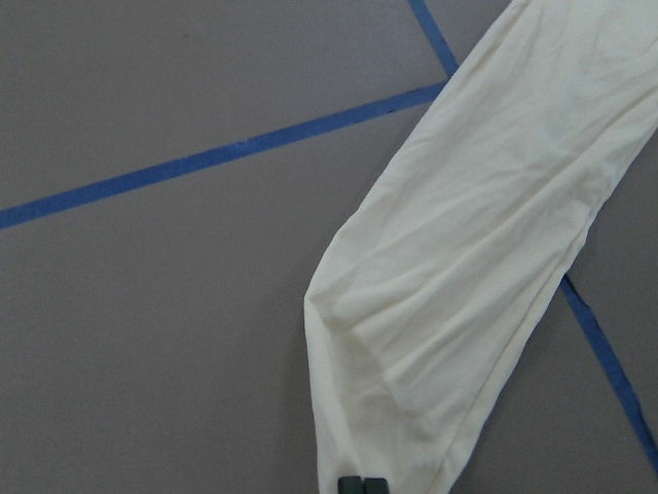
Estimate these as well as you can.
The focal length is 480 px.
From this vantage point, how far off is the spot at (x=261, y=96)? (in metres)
0.271

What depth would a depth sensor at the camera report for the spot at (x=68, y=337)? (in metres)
0.222

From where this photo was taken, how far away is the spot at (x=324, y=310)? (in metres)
0.229

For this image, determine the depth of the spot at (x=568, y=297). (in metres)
0.249

